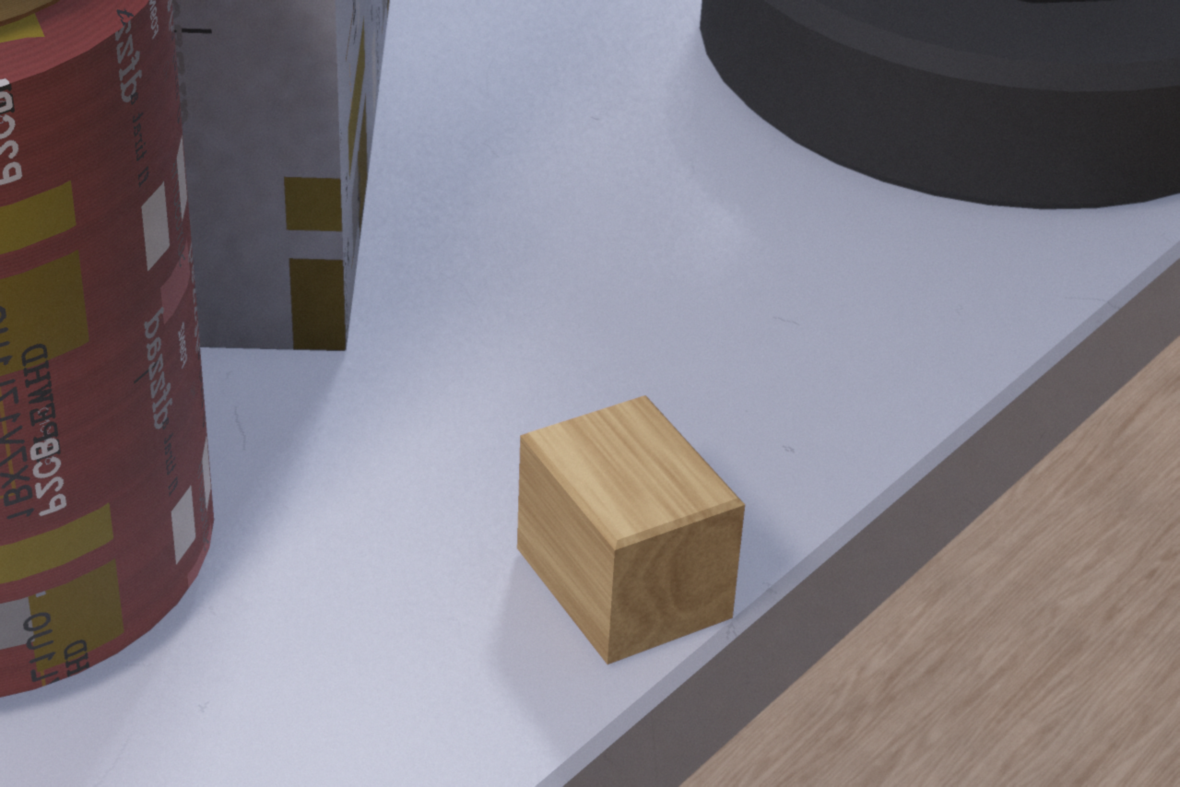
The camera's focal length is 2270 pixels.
<question>Estimate the camera's range to the block @ x=628, y=527.</question>
<answer>35.2 centimeters</answer>
<question>Estimate the camera's range to the spot at x=265, y=109.</question>
<answer>39.4 centimeters</answer>
<question>Estimate the camera's range to the spot at x=723, y=536.</question>
<answer>36.1 centimeters</answer>
